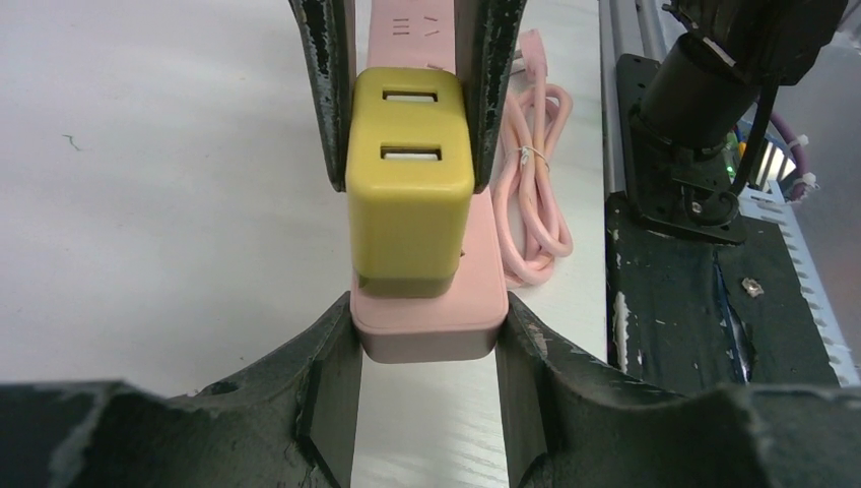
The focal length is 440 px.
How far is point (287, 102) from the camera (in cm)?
29.0
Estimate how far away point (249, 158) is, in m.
0.255
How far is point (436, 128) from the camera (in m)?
0.093
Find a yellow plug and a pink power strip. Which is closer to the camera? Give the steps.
Yellow plug: pixel (410, 178), depth ~ 8.6 cm
Pink power strip: pixel (444, 327), depth ~ 11.6 cm
Comparison: 8.6 < 11.6
Answer: yellow plug
